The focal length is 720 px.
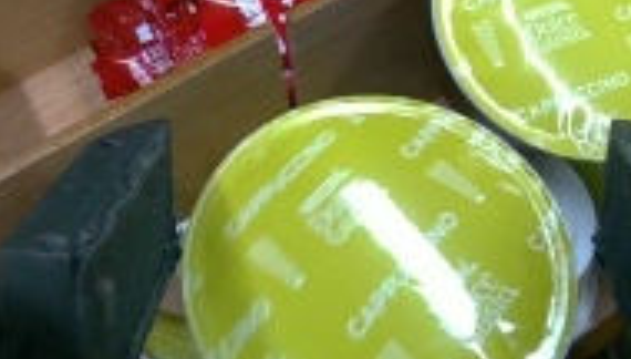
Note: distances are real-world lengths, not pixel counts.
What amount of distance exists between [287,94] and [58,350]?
8.3cm

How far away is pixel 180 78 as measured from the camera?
0.12 metres

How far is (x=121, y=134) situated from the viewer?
9.1cm

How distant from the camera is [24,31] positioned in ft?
0.61

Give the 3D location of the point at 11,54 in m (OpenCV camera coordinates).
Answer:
(-0.080, -0.033, 0.189)

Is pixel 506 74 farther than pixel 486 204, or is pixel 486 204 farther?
pixel 506 74

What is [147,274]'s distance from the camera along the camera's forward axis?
0.08 meters

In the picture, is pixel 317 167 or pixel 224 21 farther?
pixel 224 21

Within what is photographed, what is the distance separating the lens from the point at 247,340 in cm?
8.1

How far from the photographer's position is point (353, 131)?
0.09 m

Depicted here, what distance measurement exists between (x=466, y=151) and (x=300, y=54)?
0.05 m

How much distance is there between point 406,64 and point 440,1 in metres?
0.03

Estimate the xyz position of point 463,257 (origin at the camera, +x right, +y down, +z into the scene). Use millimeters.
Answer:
(17, 9, 82)

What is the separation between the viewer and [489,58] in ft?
0.40

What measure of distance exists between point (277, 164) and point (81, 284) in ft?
0.10

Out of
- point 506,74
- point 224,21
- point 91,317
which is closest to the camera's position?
point 91,317

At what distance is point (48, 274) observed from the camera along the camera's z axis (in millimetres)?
65

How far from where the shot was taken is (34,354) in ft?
0.22

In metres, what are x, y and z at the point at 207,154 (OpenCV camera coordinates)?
(-0.021, -0.005, 0.140)

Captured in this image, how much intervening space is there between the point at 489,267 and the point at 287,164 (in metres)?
0.03

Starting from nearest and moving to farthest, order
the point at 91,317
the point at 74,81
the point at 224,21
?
1. the point at 91,317
2. the point at 224,21
3. the point at 74,81
